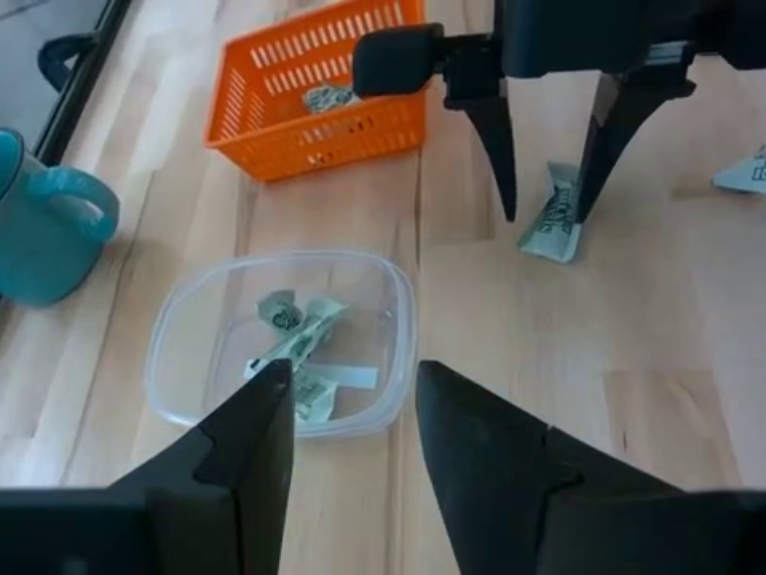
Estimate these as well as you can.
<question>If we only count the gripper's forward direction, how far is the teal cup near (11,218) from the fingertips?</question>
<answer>246 millimetres</answer>
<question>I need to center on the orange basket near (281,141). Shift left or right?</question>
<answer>left</answer>
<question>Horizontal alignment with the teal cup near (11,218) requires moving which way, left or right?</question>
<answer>left</answer>
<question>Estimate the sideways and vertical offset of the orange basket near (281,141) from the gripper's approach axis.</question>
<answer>left: 29 millimetres and up: 33 millimetres</answer>
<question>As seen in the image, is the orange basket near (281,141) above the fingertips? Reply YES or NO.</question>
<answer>YES</answer>
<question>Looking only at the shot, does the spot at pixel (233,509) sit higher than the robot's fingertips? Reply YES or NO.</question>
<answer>NO</answer>
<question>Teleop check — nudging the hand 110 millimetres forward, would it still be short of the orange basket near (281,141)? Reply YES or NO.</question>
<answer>YES</answer>
